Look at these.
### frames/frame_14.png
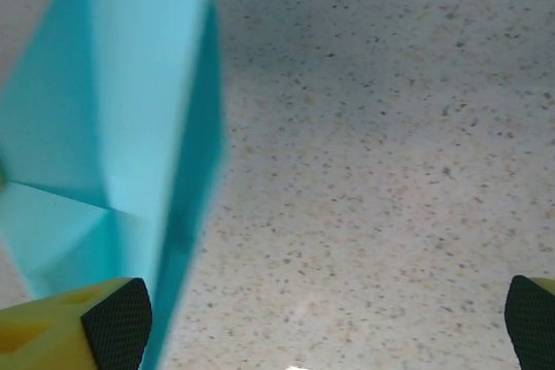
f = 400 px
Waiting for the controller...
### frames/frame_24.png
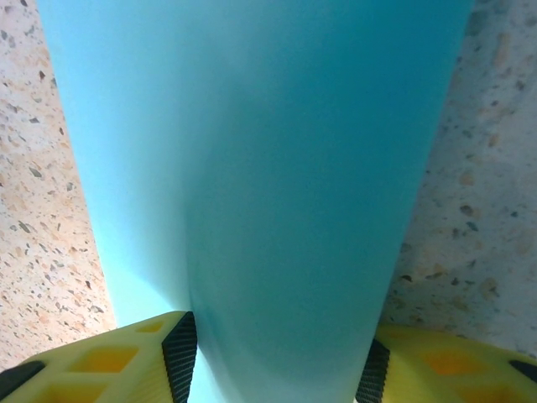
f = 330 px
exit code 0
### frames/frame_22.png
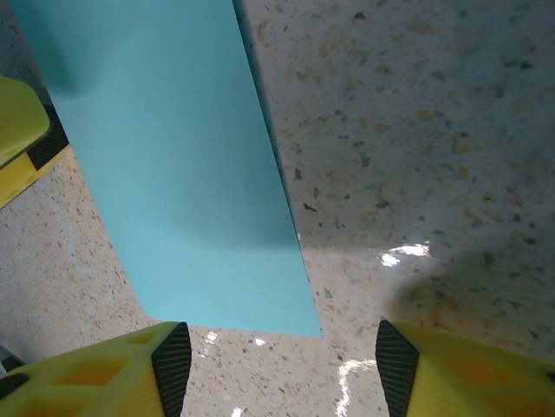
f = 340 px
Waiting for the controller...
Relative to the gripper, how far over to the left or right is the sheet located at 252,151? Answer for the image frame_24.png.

0.5 cm left

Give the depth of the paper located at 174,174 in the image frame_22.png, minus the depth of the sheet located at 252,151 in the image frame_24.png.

5.1 cm

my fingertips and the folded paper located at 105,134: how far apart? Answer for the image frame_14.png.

11.1 cm

